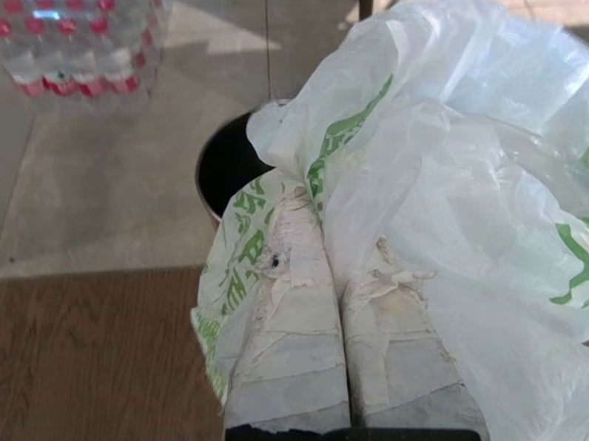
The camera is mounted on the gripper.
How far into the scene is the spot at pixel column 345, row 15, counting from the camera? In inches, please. 44.6
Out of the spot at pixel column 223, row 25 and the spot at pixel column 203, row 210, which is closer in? spot at pixel column 203, row 210
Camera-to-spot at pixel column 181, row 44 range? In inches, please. 43.9
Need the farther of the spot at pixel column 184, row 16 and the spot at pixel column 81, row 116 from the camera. spot at pixel column 184, row 16
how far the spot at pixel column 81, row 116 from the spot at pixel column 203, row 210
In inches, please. 14.7
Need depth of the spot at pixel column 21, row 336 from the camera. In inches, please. 30.3
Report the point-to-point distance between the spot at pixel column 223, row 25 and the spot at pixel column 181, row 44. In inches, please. 4.4
